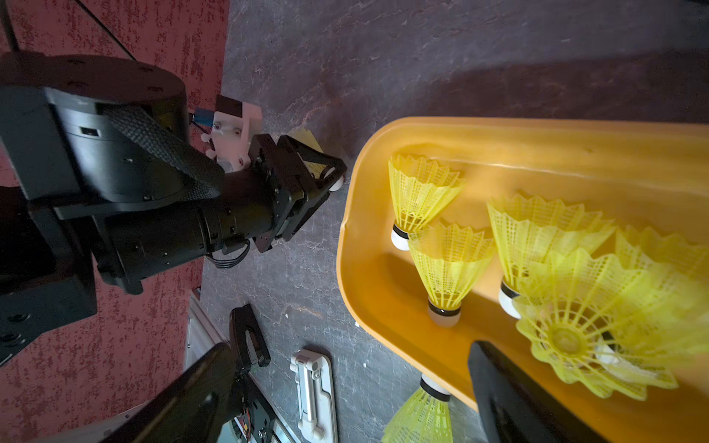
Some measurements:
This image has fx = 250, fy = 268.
- A person stands in front of the camera, facing it. Which of their hands, right or left, is nearer to the orange-yellow plastic storage box located at 633,170?
= left
- In an image editor, if I drag the gripper horizontally until it overlaps the neon yellow-green plastic shuttlecock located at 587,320, which direction, right or left, do I drag?
= right
- From the camera's view, which side of the neon yellow-green plastic shuttlecock, right or left, is farther from the gripper?
= right
